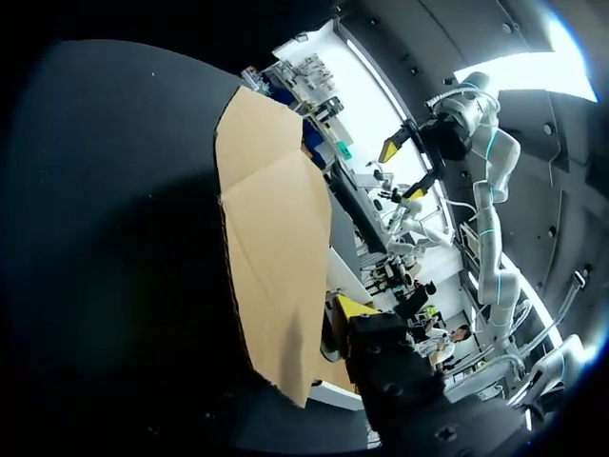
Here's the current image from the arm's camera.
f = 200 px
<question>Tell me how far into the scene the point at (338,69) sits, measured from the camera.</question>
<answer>Its depth is about 143.1 inches.</answer>
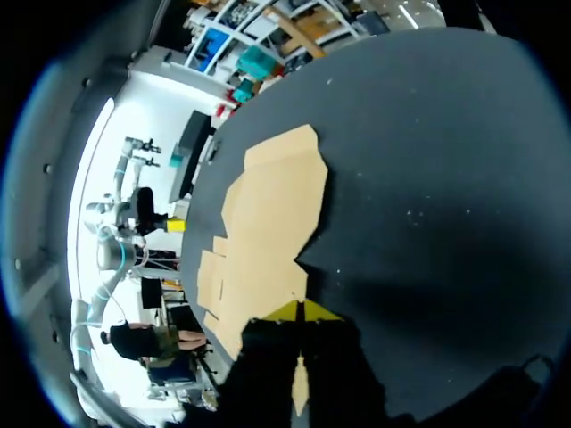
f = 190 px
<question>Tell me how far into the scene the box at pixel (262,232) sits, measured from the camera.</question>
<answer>Its depth is about 10.6 inches.</answer>
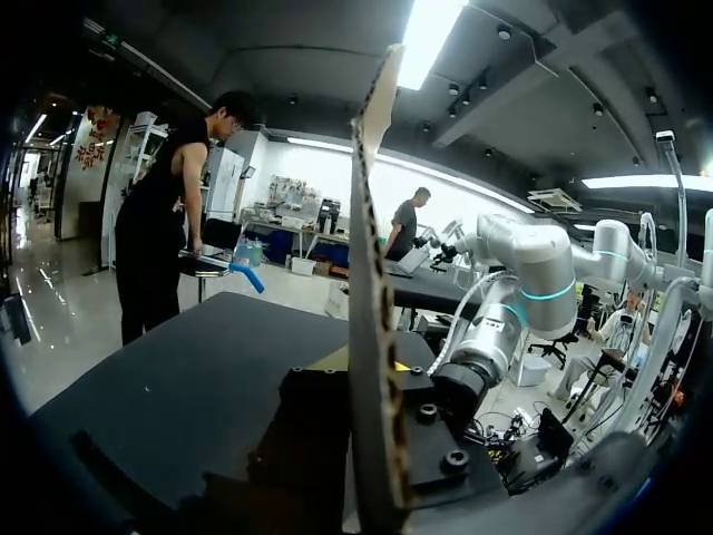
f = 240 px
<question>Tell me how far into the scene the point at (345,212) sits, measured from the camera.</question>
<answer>Its depth is about 188.1 inches.</answer>
